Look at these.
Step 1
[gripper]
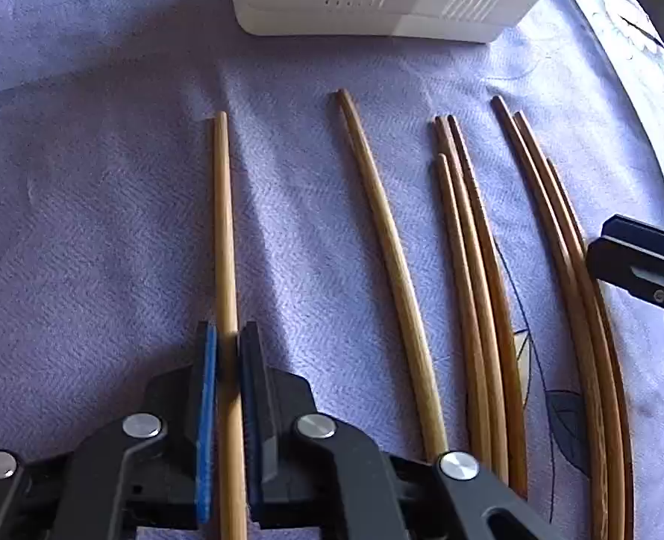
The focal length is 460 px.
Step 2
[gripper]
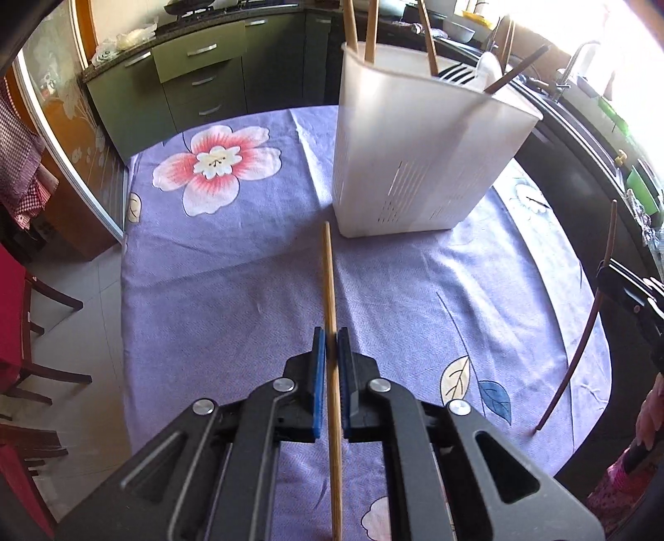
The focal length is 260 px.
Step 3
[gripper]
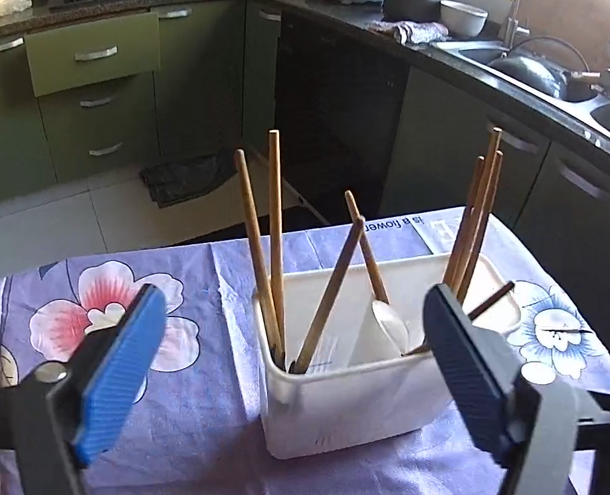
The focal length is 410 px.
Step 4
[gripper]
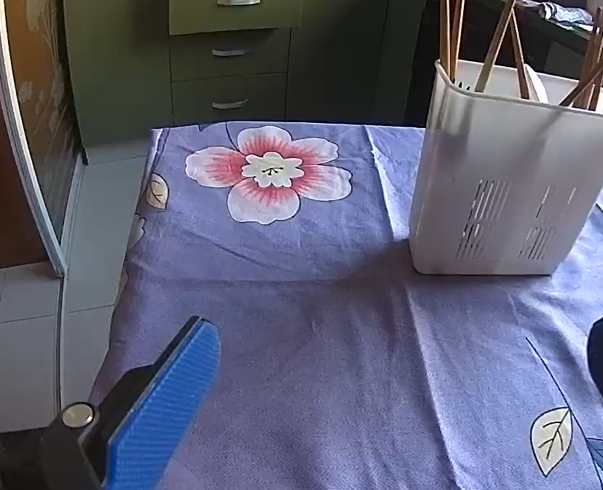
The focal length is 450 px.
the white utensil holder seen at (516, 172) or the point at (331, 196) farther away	point at (331, 196)
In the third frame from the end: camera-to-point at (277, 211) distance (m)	0.239
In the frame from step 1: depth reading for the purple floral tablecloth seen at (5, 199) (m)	0.116
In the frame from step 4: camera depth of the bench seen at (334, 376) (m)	0.276
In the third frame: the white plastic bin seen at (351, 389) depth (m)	0.194
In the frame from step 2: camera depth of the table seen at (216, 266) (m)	0.209
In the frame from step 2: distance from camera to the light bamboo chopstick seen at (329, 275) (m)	0.142
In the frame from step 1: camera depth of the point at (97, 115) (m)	0.131
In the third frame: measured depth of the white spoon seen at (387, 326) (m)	0.205
